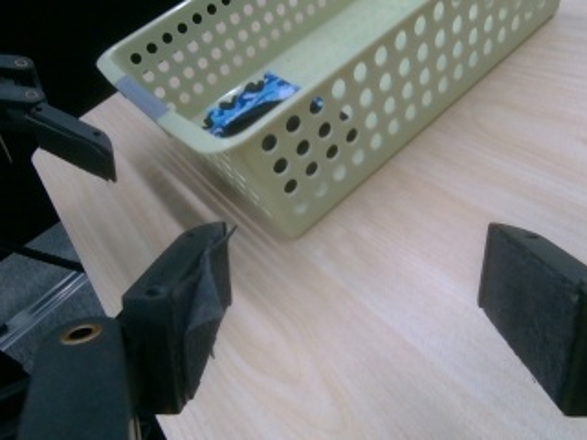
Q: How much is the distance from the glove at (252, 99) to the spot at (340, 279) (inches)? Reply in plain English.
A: The segment joining the glove at (252, 99) and the spot at (340, 279) has a length of 6.8 inches.
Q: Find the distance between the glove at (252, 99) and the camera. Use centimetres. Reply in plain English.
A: The glove at (252, 99) is at a depth of 31.4 centimetres.
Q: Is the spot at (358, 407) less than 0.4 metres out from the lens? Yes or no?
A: yes
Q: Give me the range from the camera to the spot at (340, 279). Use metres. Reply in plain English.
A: The z-distance from the camera to the spot at (340, 279) is 0.211 metres.
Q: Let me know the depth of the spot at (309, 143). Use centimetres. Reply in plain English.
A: From where the picture was taken, the spot at (309, 143) is about 20.1 centimetres away.
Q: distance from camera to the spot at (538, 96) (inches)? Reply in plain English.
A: In camera coordinates, the spot at (538, 96) has a depth of 9.5 inches.
